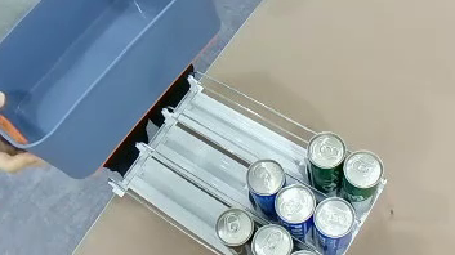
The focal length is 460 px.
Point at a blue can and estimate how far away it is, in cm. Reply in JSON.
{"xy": [294, 200], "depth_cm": 57.8}
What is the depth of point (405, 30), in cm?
82.4
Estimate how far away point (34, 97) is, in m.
0.599
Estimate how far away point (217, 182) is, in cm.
74.9
